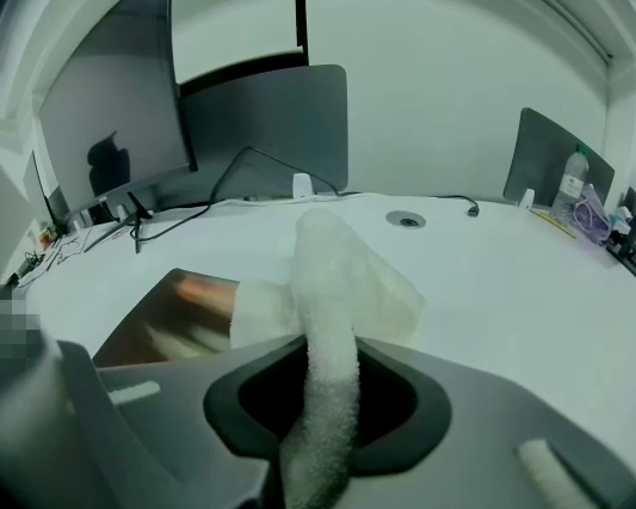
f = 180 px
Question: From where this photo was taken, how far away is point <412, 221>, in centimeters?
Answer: 24.2

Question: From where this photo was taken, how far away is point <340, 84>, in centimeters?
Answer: 21.4

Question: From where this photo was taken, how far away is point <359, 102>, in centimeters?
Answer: 36.6

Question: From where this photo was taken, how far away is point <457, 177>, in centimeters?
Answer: 43.0

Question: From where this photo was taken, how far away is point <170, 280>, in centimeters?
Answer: 17.3

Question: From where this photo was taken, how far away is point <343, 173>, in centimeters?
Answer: 30.0

